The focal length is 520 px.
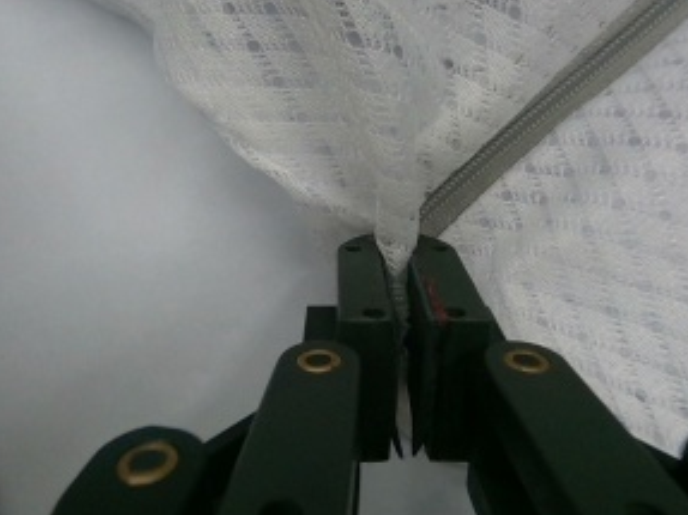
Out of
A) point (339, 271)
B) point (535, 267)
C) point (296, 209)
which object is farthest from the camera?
point (296, 209)

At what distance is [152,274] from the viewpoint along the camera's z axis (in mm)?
123

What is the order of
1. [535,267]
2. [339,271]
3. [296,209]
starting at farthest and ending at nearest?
1. [296,209]
2. [535,267]
3. [339,271]

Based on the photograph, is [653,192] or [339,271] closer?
[339,271]

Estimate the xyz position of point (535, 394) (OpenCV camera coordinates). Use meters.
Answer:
(0.022, 0.016, 0.061)

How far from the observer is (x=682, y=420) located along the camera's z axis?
0.104 metres

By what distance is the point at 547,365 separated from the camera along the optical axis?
0.067 m

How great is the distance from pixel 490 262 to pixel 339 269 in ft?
0.122

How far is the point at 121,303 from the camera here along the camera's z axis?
0.121 m

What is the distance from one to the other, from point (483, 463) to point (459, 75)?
3.28 inches

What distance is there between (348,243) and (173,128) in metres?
0.070

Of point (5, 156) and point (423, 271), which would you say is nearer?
point (423, 271)

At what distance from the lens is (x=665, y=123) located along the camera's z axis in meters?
0.119

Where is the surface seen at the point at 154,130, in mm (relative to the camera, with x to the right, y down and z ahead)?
(-50, -34, 138)

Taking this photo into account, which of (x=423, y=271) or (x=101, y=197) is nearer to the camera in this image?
(x=423, y=271)

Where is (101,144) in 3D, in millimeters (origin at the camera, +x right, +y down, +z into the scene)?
(-64, -30, 137)

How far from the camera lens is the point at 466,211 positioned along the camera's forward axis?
0.362ft

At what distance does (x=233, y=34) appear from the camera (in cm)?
9.7

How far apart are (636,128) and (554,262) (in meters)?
0.042

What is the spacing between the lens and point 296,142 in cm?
10.0

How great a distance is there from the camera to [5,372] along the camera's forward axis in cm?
11.7

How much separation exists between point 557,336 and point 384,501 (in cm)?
4.6

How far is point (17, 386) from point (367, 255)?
86 millimetres
